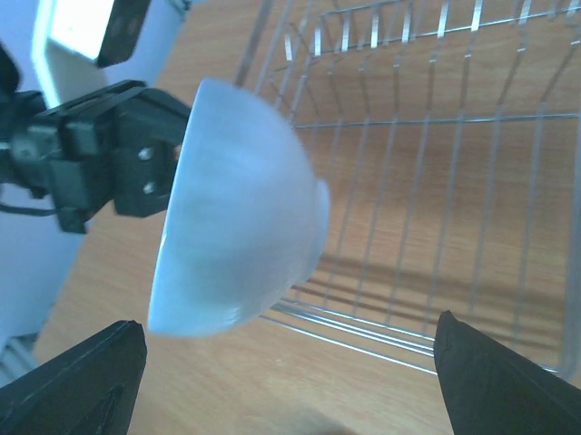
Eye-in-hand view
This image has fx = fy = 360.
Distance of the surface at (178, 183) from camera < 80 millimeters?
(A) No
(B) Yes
A
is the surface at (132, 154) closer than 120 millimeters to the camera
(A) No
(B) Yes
A
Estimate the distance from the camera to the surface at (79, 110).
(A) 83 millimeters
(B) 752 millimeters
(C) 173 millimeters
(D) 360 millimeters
C
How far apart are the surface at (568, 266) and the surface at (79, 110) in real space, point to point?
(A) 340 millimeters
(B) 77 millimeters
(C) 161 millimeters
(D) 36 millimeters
A
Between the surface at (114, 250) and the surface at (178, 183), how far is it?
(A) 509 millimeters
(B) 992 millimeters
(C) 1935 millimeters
A
